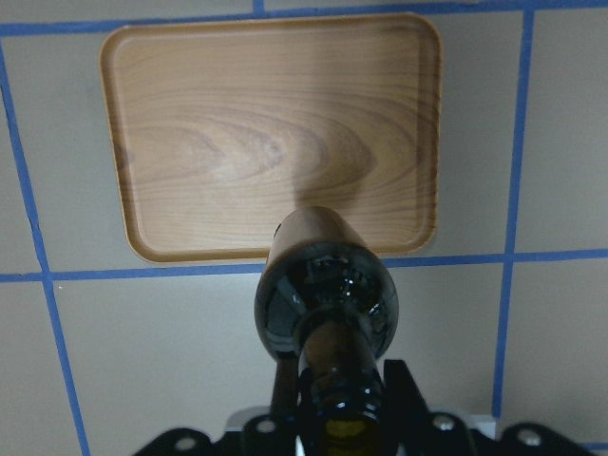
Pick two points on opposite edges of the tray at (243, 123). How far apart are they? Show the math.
Actual size ~ 31.0 cm
Edges: (113, 146), (437, 132)
Size in pixels = sqrt((437 - 113)**2 + (146 - 132)**2) = 324 px
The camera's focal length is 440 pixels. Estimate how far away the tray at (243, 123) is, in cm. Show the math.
Depth = focal length * actual size / size in pixels = 440 * 31.0 / 324 = 42.1 cm
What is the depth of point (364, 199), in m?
0.43
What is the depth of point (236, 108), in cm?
41.1
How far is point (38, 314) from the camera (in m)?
0.47
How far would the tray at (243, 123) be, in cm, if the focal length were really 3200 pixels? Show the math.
Depth = focal length * actual size / size in pixels = 3200 * 31.0 / 324 = 306.2 cm
